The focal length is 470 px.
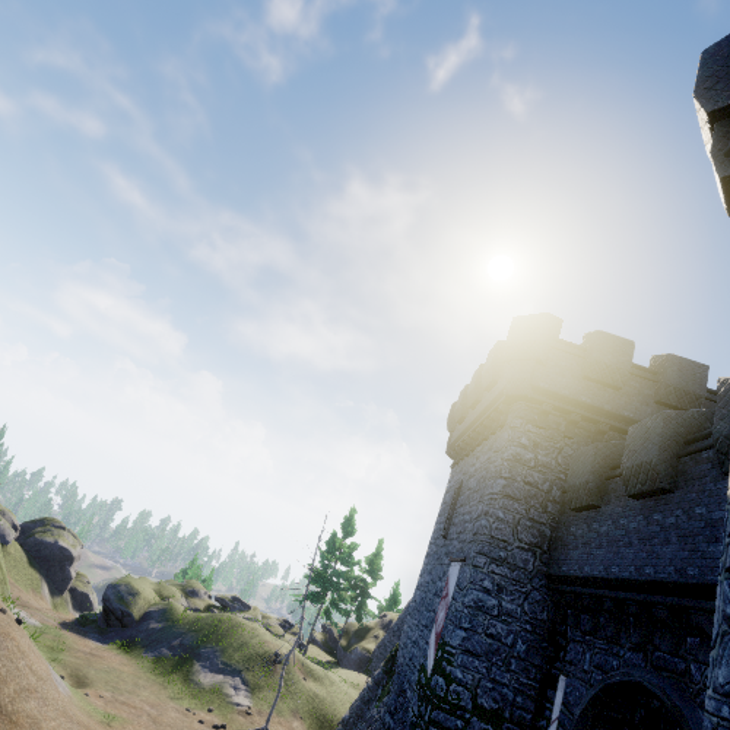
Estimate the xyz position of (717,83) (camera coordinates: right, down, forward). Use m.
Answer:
(5.94, -4.68, 8.57)

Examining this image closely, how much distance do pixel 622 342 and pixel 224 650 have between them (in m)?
23.4

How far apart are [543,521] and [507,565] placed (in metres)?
1.92

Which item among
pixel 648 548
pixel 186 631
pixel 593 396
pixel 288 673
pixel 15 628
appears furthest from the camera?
pixel 186 631

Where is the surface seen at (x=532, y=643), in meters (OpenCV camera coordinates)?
(5.06, 8.52, 13.74)

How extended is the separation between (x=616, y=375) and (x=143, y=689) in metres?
22.7

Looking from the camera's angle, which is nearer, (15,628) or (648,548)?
(648,548)

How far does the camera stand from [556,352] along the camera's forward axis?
17.2 meters

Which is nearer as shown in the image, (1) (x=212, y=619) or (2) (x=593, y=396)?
(2) (x=593, y=396)

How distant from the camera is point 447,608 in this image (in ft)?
50.2

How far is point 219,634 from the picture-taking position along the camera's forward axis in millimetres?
24371

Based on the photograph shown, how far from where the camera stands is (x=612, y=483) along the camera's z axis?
505 inches

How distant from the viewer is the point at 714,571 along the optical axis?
324 inches

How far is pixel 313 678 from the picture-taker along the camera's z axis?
2446 centimetres

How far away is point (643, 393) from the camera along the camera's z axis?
55.0 feet

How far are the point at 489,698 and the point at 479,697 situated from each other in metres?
0.30

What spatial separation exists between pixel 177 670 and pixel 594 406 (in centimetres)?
2190

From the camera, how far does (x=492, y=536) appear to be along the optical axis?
15.0m

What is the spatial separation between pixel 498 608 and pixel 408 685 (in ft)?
19.6

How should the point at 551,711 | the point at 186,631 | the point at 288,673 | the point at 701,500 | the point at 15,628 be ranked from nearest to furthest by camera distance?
the point at 701,500 → the point at 551,711 → the point at 15,628 → the point at 288,673 → the point at 186,631

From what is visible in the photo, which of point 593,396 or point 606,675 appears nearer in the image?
point 606,675

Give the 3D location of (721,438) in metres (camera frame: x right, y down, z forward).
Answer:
(6.50, 1.41, 8.70)

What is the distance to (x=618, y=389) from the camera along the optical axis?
16.6m
